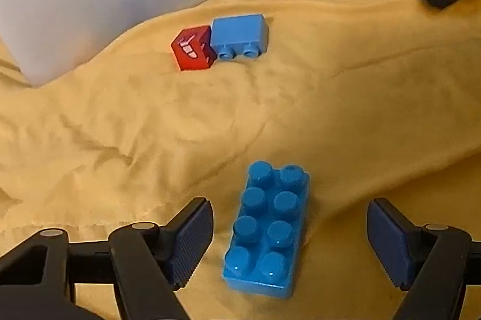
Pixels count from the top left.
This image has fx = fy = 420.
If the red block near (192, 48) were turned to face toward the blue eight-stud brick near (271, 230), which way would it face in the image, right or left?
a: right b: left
a
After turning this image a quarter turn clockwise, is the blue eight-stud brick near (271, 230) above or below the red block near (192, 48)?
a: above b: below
b
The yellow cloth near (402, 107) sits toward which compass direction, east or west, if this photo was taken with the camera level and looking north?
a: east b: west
a
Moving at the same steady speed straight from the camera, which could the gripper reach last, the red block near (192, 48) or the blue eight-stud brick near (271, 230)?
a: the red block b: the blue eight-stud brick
a
